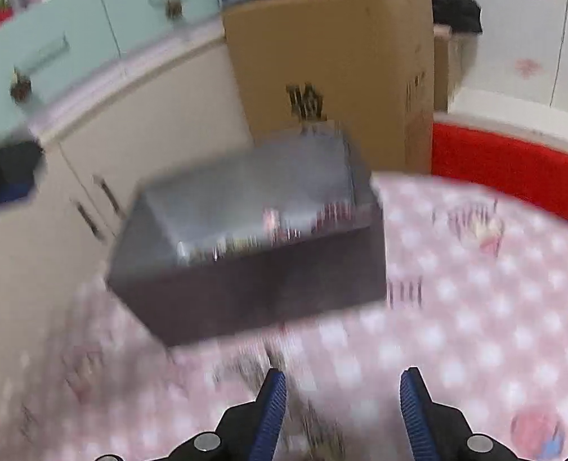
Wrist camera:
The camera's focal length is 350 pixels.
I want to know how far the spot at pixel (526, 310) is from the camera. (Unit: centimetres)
16.0 cm

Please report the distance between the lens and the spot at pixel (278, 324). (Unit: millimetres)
190 mm

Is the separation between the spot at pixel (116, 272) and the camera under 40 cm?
Yes

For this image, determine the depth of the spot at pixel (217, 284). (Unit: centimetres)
16.5 cm

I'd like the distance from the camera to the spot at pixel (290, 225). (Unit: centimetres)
25.6 cm

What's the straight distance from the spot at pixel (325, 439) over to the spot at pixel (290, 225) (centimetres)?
15.4 cm

